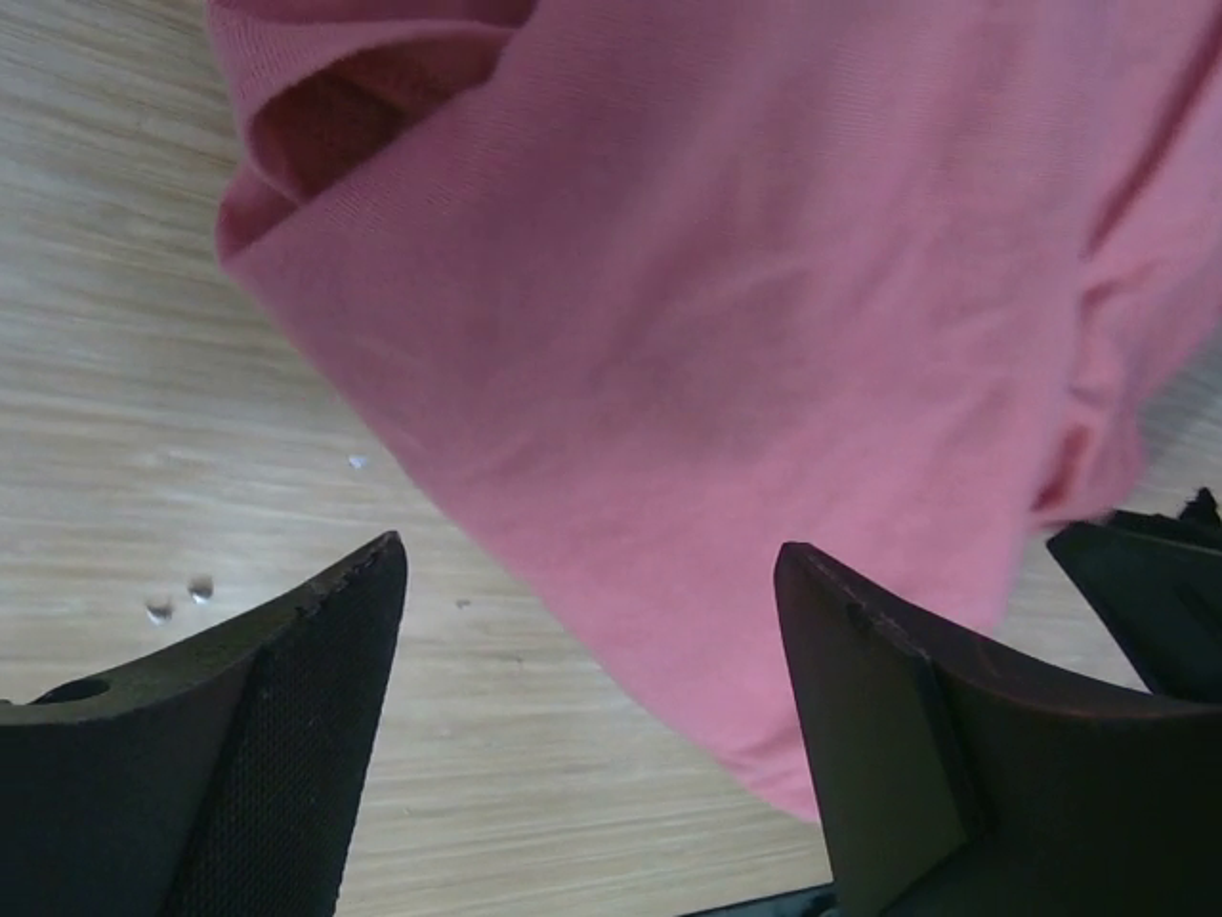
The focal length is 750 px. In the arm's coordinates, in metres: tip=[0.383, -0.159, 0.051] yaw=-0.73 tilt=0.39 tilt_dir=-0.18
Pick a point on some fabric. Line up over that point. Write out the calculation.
Fabric: pixel (684, 285)
Where the gripper would land: (553, 465)
Gap right in the picture ~ 0.030 m
Gap up in the picture ~ 0.040 m
Picture right, in the arm's axes = (cos(yaw), sin(yaw)) = (cos(-0.73), sin(-0.73)) = (0.745, -0.667)
Picture up, in the arm's axes = (-sin(yaw), cos(yaw)) = (0.667, 0.745)
Move = gap right * picture right + gap up * picture up = 0.030 * (0.745, -0.667) + 0.040 * (0.667, 0.745) = (0.049, 0.010) m
Target = tip + move = (0.383, -0.159) + (0.049, 0.010) = (0.432, -0.149) m
Length of the move = sqrt(0.049**2 + 0.010**2) = 0.050 m
Lined up already (within 0.02 m)? 0.050 >= 0.02, so no
